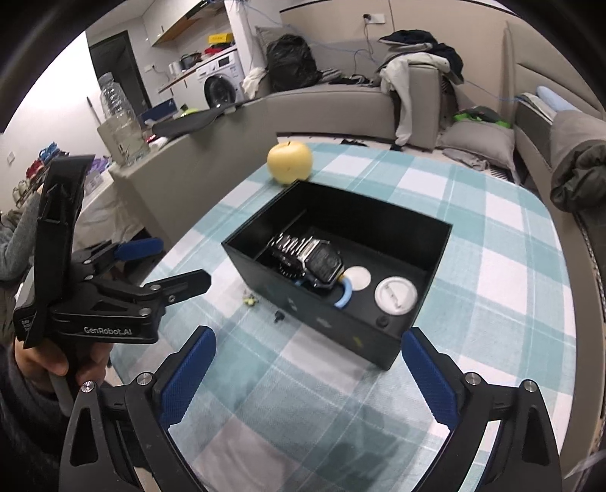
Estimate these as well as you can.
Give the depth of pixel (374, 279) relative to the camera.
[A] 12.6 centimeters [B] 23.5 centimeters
[B] 23.5 centimeters
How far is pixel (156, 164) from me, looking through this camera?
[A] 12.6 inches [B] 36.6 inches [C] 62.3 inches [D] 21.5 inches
[A] 12.6 inches
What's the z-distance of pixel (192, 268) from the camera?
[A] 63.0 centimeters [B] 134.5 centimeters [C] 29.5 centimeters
[C] 29.5 centimeters
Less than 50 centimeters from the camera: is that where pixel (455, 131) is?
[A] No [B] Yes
[A] No
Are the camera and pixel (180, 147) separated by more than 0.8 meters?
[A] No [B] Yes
[A] No
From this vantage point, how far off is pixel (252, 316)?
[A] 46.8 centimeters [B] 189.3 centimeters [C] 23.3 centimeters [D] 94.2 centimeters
[C] 23.3 centimeters
